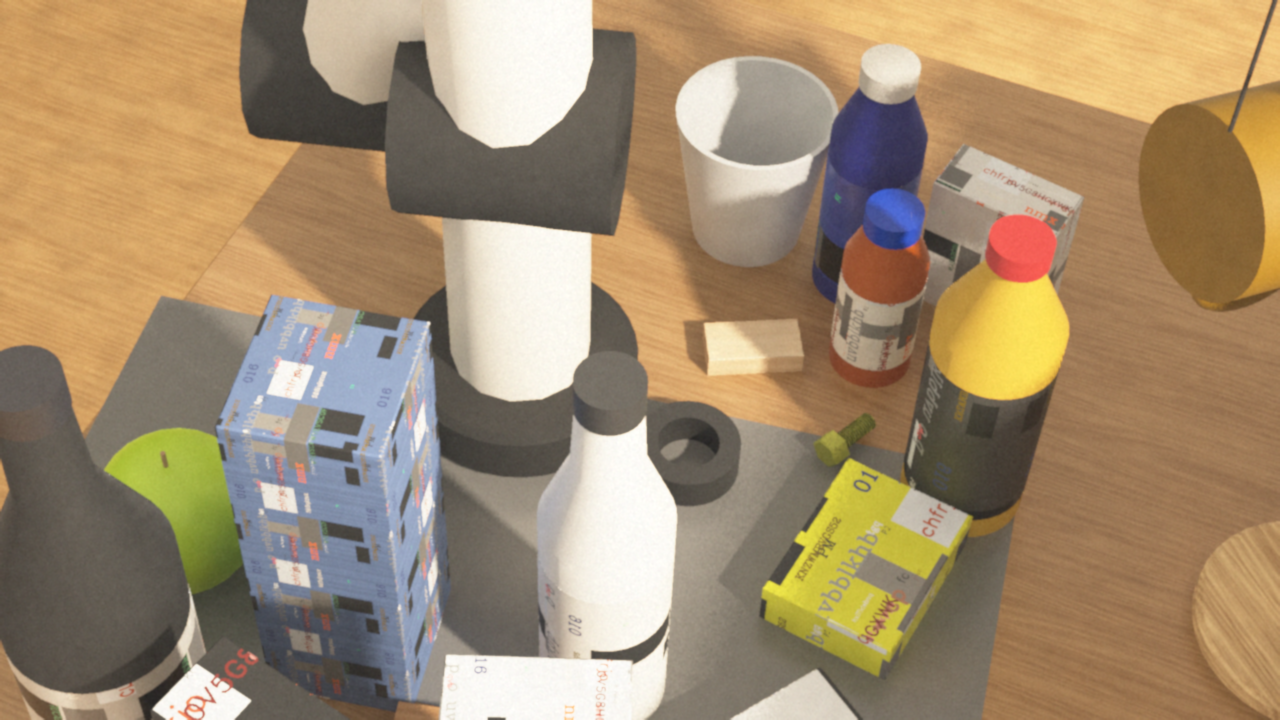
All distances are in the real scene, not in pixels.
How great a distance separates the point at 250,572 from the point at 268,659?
0.073m

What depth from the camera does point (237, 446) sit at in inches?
33.02

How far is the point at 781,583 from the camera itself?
1.004 meters

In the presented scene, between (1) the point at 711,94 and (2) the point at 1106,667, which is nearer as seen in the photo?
(2) the point at 1106,667

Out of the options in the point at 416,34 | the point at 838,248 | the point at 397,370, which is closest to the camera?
the point at 397,370

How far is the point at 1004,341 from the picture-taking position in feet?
3.109

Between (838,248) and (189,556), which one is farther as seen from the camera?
(838,248)

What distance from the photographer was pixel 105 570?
0.780 meters

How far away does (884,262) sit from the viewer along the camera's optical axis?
1.048m

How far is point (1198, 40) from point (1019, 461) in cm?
178.2

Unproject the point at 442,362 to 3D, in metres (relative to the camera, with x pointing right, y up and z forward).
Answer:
(-0.102, -0.001, 1.075)

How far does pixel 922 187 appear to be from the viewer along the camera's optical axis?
1.213m

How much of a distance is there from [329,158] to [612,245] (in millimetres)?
178

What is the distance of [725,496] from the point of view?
1.069m

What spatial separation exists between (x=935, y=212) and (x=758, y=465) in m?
0.166

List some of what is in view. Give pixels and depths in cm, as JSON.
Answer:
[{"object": "box", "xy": [865, 568], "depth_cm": 101.0}, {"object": "bottle", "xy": [869, 154], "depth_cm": 106.3}]

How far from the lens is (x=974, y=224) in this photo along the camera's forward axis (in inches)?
43.06

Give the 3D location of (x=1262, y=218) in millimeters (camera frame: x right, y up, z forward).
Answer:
(250, 57, 834)
